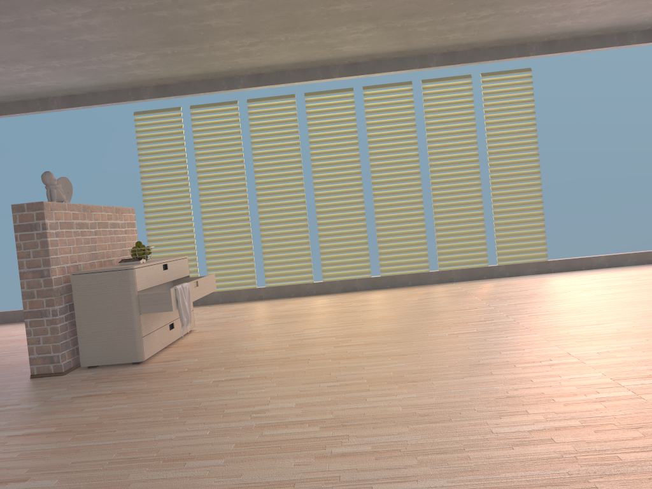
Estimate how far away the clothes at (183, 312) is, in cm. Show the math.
Edge pixels: (180, 284), (187, 332)
Real size ≈ 32.6 cm
Size in pixels = √((187 − 180)² + (332 − 284)²) = 49 px
Focal length ≈ 560 px
Distance from the camera = focal length × real size / size in pixels = 560 × 32.6 / 49 = 372.6 cm
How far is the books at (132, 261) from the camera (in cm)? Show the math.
Edge pixels: (118, 262), (146, 260)
Real size ≈ 19.3 cm
Size in pixels = √((146 − 118)² + (262 − 260)²) = 28 px
Distance from the camera = focal length × real size / size in pixels = 560 × 19.3 / 28 = 386.0 cm
